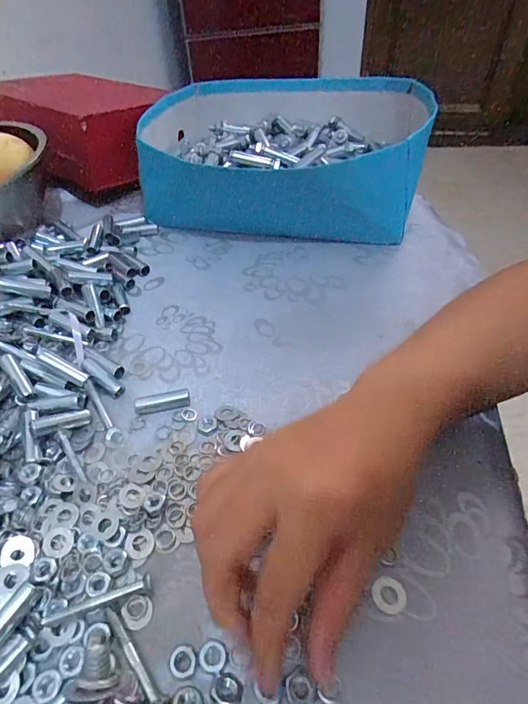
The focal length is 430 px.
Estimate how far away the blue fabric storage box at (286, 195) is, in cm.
49.1
